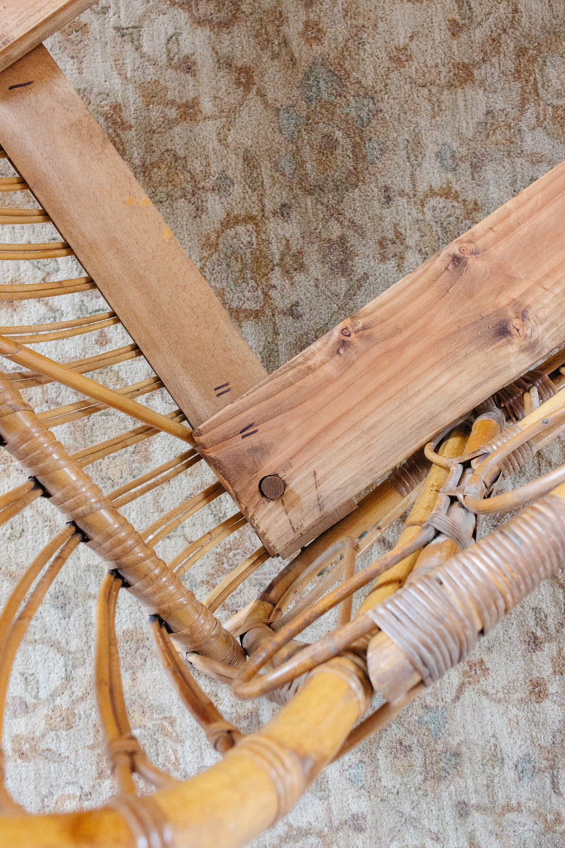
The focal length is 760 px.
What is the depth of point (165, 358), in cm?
55.7
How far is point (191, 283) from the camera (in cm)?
56.8
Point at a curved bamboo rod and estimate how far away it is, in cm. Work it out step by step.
Pixel: (77, 366)
Edge pixels: (11, 382), (139, 350)
Apparent span = sqrt((139 - 11)**2 + (382 - 350)**2) = 132 px
Physical span ~ 9.0 cm
Depth = focal length * physical span / apparent span = 760 * 9.0 / 132 = 51.8 cm
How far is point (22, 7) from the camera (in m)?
0.537
